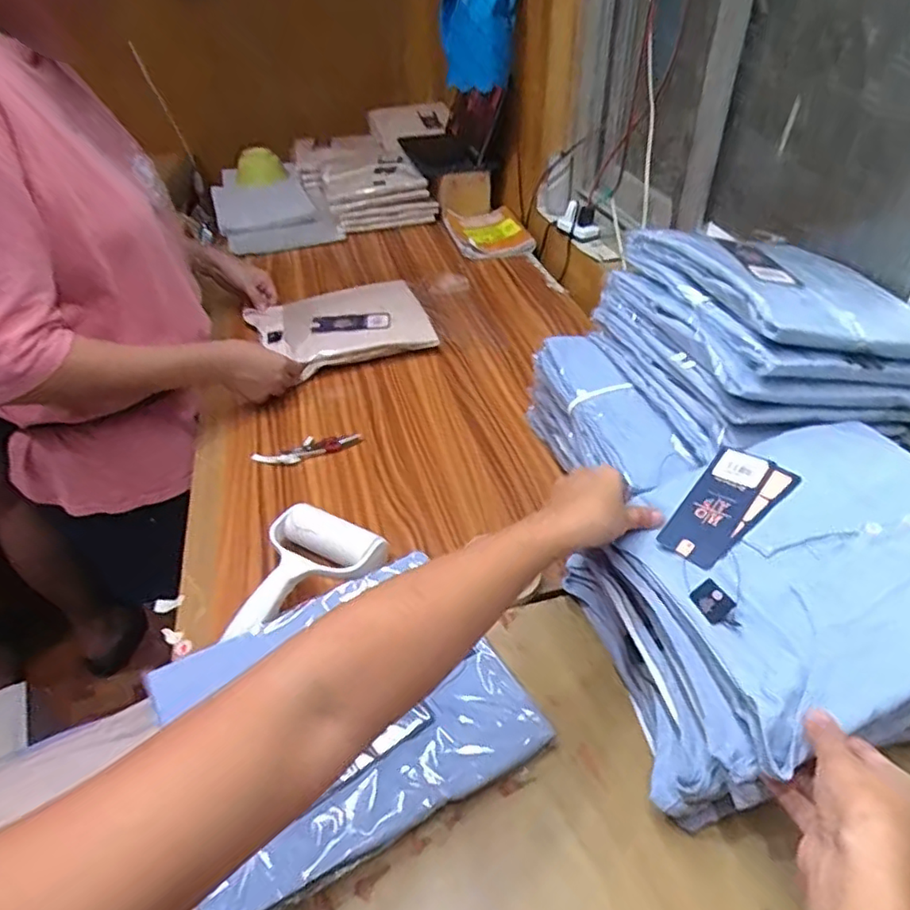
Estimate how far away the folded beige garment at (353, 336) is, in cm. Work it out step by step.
Edge pixels: (263, 346), (426, 313)
Actual size ≈ 26.3 cm
Apparent size = √((426 − 263)² + (346 − 313)²) = 166 px
Focal length ≈ 620 px
Depth = focal length × actual size ÷ apparent size = 620 × 26.3 ÷ 166 = 98.2 cm
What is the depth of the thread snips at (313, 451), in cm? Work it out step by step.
Edge pixels: (258, 463), (358, 434)
Actual size ≈ 13.0 cm
Apparent size = √((358 − 258)² + (463 − 434)²) = 104 px
Depth = focal length × actual size ÷ apparent size = 620 × 13.0 ÷ 104 = 77.5 cm
